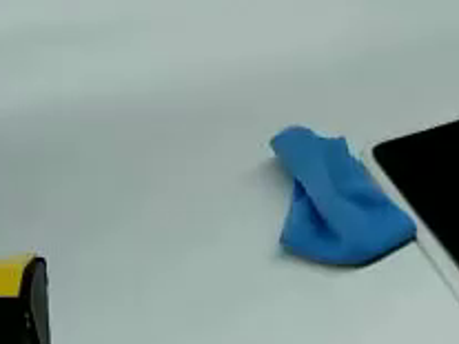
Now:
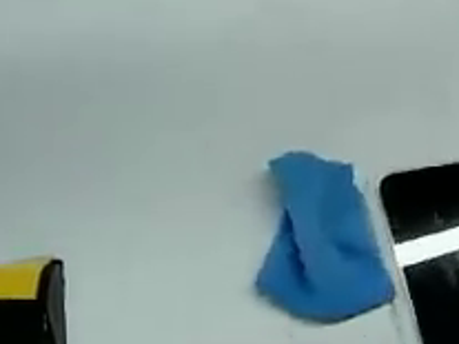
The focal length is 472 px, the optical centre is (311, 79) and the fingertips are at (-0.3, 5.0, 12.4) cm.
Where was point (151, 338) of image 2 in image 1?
[186, 309]
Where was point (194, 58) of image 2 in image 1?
[184, 92]
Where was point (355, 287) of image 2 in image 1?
[379, 230]
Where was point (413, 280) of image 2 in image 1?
[430, 220]
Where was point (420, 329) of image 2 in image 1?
[452, 257]
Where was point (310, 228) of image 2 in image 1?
[322, 188]
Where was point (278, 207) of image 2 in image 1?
[287, 184]
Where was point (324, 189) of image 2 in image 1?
[326, 158]
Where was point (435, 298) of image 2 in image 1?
[457, 231]
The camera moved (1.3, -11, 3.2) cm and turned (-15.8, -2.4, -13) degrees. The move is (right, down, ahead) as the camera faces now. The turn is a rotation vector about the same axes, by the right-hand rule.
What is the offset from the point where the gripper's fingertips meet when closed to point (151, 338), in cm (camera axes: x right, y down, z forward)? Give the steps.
Match in image 1: (186, 309)
Lens distortion: too large to triangulate
Depth ≈ 23.6 cm
Right of the camera ≈ -9.4 cm
Down from the camera ≈ 15.3 cm
From the fingertips = (right, down, depth) - fingertips = (-9.4, 15.3, 23.6) - (-0.3, 5.0, 12.4) = (-9.1, 10.3, 11.2) cm
Between the fingers? no
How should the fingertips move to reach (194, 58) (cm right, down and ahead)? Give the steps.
Match in image 1: (184, 92)
Lens distortion: small
With the camera's turn undone = (184, 92) rotated by (15.8, 2.4, 13) degrees = (216, -67)
Disparity in y = -67 - 58 = -125 px
Pixels from centre = -67 - 79 = -146 px
Depth = (focal length · move down - pixels from centre · move ahead) / disparity = (472 · (-11) - (-146) · 3.2) / (-125) = (-5192 - (-467.2)) / (-125) = -4724.8 / (-125) = 37.8 cm
Right of the camera ≈ -9.7 cm
Down from the camera ≈ -1.7 cm
From the fingertips = (right, down, depth) - fingertips = (-9.7, -1.7, 37.8) - (-0.3, 5.0, 12.4) = (-9.4, -6.7, 25.4) cm
Between the fingers? no
